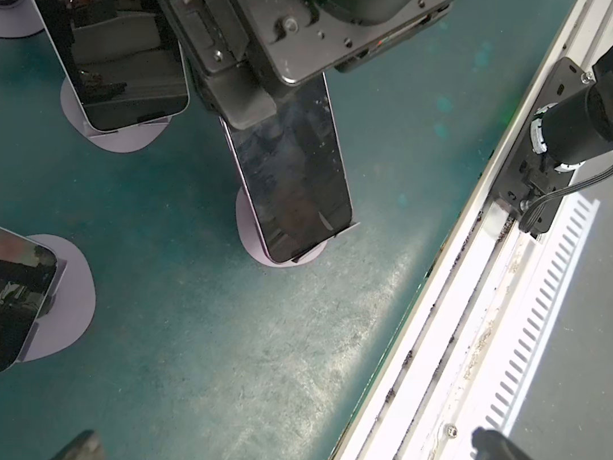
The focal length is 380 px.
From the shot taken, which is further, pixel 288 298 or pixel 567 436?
pixel 567 436

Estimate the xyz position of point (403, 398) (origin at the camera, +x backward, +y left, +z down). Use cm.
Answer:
(-33.4, -8.3, 13.7)

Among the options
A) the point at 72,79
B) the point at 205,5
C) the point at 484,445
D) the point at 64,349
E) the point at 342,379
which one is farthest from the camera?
the point at 342,379

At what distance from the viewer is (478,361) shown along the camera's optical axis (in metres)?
0.358

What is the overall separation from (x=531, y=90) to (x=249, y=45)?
1.373ft

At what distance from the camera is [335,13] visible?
0.434ft

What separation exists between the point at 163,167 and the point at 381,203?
19.5 centimetres

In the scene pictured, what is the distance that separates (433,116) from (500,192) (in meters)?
0.098

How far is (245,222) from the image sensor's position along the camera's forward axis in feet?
1.053

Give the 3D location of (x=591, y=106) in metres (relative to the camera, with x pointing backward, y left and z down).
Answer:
(-0.359, -0.255, -0.103)

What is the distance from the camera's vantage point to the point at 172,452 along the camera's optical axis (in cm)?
27.4

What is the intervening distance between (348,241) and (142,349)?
18.9 centimetres

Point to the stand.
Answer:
(251, 244)

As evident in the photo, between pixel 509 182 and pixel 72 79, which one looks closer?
pixel 72 79

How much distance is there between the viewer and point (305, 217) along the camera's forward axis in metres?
0.258

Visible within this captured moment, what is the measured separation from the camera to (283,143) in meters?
0.236

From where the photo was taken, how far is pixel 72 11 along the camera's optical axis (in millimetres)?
203

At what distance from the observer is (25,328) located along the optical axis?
210 mm
